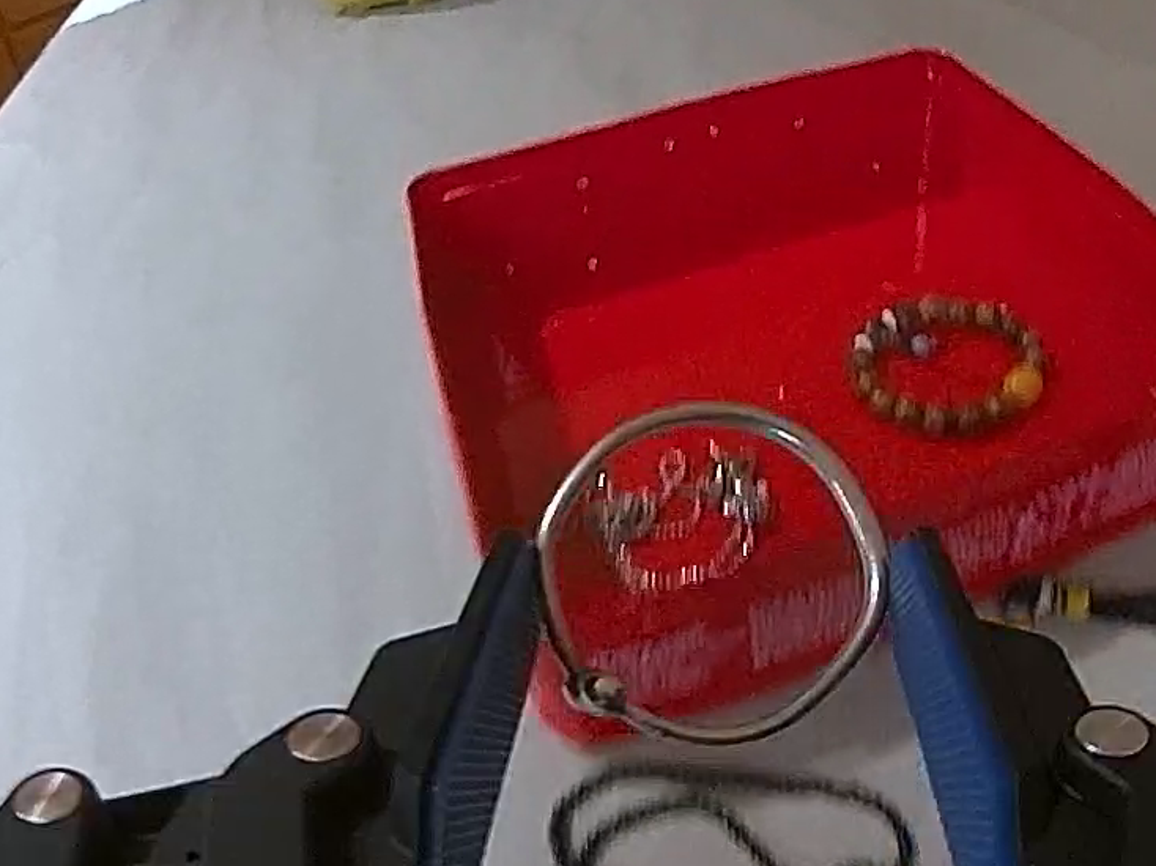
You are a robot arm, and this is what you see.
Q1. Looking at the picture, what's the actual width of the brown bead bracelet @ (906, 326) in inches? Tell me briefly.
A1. Something like 3.0 inches.

